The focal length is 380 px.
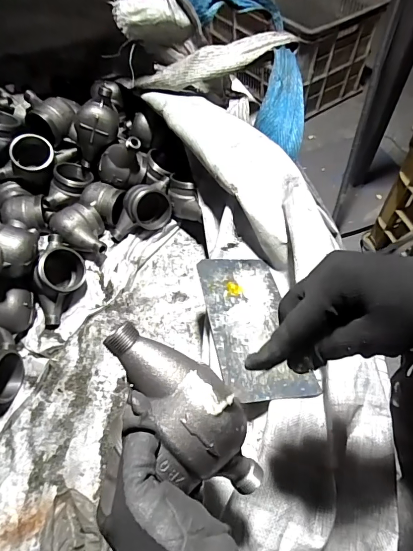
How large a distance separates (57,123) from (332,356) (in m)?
0.732

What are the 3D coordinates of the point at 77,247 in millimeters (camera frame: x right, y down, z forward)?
(-240, -51, 714)

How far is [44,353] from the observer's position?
63.1cm

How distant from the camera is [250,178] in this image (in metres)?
0.607

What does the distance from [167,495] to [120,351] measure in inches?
3.91

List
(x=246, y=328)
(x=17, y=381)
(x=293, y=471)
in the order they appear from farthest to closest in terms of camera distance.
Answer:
(x=17, y=381)
(x=246, y=328)
(x=293, y=471)

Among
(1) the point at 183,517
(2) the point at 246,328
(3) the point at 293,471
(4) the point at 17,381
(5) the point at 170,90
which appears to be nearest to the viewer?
(1) the point at 183,517

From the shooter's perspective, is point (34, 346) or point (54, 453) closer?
point (54, 453)

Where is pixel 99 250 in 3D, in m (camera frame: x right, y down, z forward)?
(-0.198, -0.046, 0.712)

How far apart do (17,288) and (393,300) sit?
0.592 metres

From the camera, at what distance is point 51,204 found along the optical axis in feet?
2.527

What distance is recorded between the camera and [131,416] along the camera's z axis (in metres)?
0.249

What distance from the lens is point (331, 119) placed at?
1.205m

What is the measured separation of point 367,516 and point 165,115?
68.8cm

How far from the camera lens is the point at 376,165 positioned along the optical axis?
41.29 inches

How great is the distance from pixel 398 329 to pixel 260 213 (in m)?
0.386

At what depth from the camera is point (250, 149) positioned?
0.623 m

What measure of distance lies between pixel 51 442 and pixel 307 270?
17.79 inches

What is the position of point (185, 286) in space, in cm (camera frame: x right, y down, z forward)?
(-3.9, 2.0, 72.4)

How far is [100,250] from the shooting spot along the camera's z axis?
2.329ft

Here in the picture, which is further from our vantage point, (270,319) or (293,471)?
(270,319)

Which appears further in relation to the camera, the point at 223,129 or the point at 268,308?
the point at 223,129

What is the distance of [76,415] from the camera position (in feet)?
1.942
